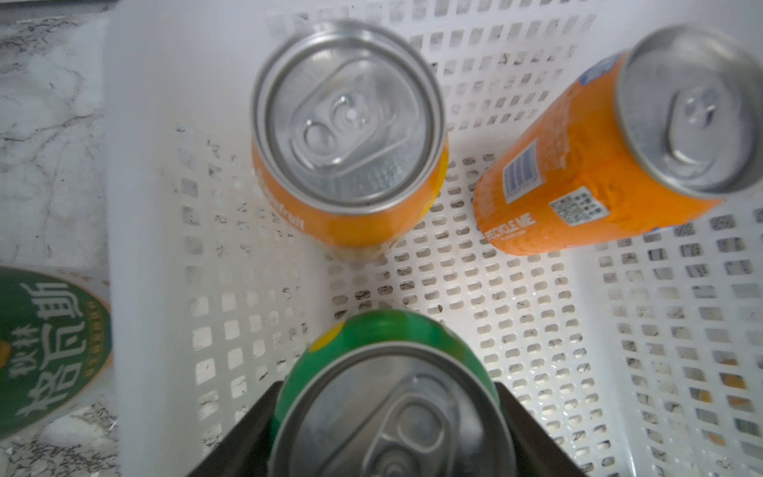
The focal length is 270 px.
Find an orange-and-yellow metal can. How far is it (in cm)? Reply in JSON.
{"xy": [351, 150], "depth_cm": 7.4}
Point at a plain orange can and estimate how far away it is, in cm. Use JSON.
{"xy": [637, 151], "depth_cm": 7.9}
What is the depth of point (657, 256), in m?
0.147
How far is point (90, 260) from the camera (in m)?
0.177
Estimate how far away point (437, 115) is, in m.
0.076
